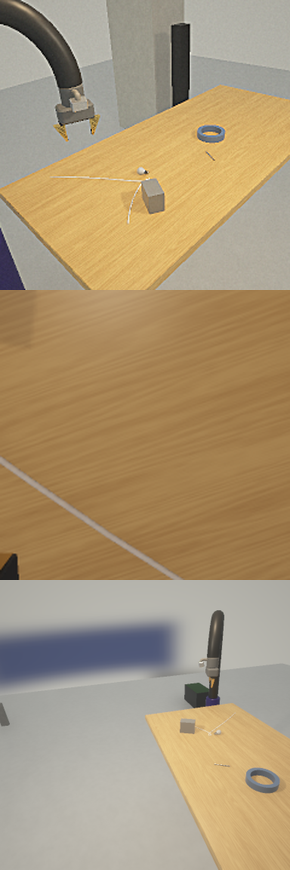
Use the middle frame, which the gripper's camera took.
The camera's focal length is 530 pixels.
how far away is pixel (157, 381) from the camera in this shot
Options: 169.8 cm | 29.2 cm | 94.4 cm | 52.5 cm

29.2 cm

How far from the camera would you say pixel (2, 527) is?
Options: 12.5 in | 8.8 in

12.5 in

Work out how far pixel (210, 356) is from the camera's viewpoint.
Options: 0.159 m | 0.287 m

0.287 m

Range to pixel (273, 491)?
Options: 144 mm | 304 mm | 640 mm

304 mm

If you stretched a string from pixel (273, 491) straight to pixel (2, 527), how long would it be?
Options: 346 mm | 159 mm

159 mm

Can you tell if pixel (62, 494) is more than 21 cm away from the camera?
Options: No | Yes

Yes

